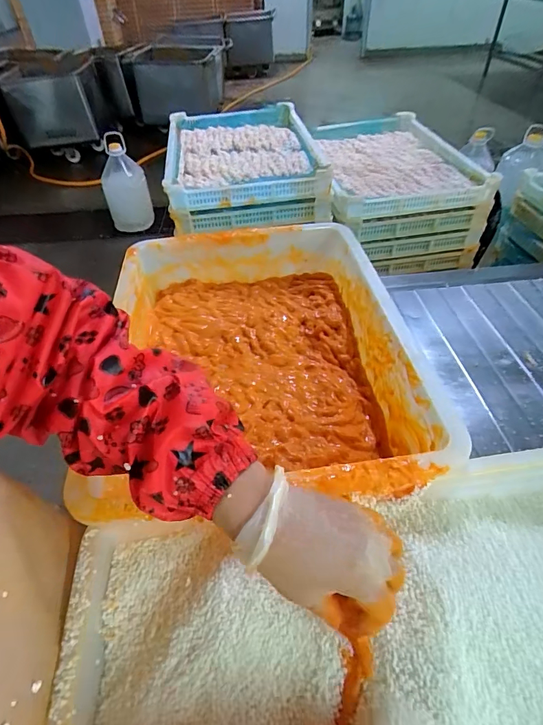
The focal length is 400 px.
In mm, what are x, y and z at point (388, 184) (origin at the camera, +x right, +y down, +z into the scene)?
(316, -484, 1095)

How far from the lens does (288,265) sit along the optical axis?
0.746 m

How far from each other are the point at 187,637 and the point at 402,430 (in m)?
0.320

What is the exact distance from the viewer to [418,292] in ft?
2.670

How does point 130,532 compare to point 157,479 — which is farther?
point 130,532

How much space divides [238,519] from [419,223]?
973 mm

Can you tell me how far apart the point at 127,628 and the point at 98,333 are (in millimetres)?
250

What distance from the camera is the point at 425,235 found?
105.6 centimetres

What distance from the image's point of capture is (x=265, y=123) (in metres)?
1.285

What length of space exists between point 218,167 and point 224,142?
0.196 metres

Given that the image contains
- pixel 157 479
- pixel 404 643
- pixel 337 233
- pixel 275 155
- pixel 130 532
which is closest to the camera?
pixel 157 479

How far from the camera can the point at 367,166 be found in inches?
47.25

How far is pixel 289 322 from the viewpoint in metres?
0.660

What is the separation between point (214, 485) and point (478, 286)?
75.3 cm

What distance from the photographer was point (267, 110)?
4.190ft

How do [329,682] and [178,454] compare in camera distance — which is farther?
[329,682]

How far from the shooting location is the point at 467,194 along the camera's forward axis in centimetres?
99.5

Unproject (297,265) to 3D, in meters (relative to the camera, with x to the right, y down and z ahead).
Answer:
(0.049, -0.178, 0.745)

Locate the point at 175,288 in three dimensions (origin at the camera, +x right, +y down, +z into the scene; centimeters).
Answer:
(-17.2, -13.2, 72.4)

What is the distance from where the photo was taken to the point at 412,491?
38.2 cm

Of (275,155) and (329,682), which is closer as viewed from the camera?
(329,682)

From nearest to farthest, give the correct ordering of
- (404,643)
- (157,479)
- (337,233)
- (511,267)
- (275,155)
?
(157,479) → (404,643) → (337,233) → (511,267) → (275,155)

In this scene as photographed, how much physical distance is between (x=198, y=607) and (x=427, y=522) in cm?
21.9
